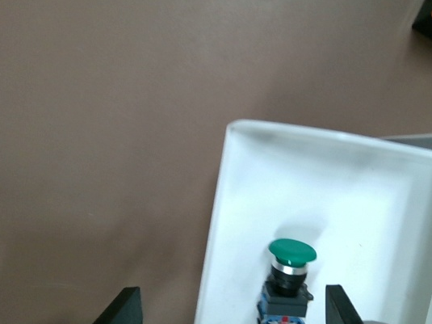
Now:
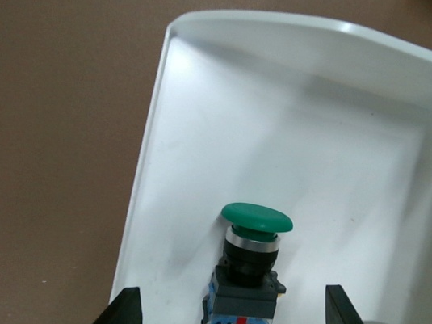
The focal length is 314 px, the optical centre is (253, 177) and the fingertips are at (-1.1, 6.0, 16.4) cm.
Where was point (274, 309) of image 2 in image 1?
[306, 311]
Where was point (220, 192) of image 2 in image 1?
[266, 233]
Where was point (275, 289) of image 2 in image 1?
[306, 297]
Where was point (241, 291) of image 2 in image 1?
[284, 299]
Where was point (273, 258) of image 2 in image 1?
[304, 278]
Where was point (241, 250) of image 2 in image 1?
[282, 273]
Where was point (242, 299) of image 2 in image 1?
[284, 304]
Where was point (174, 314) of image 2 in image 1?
[238, 314]
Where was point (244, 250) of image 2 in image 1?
[284, 273]
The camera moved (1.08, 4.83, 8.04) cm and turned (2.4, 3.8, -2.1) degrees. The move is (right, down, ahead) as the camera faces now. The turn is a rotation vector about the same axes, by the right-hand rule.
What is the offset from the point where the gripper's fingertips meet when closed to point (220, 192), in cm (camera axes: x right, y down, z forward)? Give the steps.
In image 1: (266, 233)
Lens distortion: small
Without the rotation = (266, 233) rotated by (-2.4, -3.8, 2.1) degrees = (243, 247)
Disparity in y = 247 − 192 = 55 px
Pixels from centre = 247 − 177 = 70 px
Depth = (focal length × move down − pixels from centre × move ahead) ÷ disparity = (314 × 4.83 − 70 × 8.04) ÷ 55 = (1516.62 − 562.8) ÷ 55 = 953.82 ÷ 55 = 17.3 cm
Right of the camera = (x − centre x) × depth ÷ focal length = (220 − 253) × 17.3 ÷ 314 = -1.8 cm
Down from the camera = (y − centre y) × depth ÷ focal length = (192 − 177) × 17.3 ÷ 314 = 0.8 cm
Offset = (right, down, depth) − fingertips = (-1.8, 0.8, 17.3) − (-1.1, 6.0, 16.4) = (-0.7, -5.2, 0.9) cm
Would the fingertips close on that exact spot? no
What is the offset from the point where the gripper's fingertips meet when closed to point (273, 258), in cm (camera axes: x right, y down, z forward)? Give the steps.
In image 1: (304, 278)
Lens distortion: small
Without the rotation = (304, 278) rotated by (-2.4, -3.8, 2.1) degrees = (279, 293)
Disparity in y = 293 − 258 = 35 px
Pixels from centre = 293 − 177 = 116 px
Depth = (focal length × move down − pixels from centre × move ahead) ÷ disparity = (314 × 4.83 − 116 × 8.04) ÷ 35 = (1516.62 − 932.64) ÷ 35 = 583.98 ÷ 35 = 16.7 cm
Right of the camera = (x − centre x) × depth ÷ focal length = (273 − 253) × 16.7 ÷ 314 = 1.1 cm
Down from the camera = (y − centre y) × depth ÷ focal length = (258 − 177) × 16.7 ÷ 314 = 4.3 cm
Offset = (right, down, depth) − fingertips = (1.1, 4.3, 16.7) − (-1.1, 6.0, 16.4) = (2.2, -1.7, 0.3) cm
Would the fingertips close on that exact spot? maybe
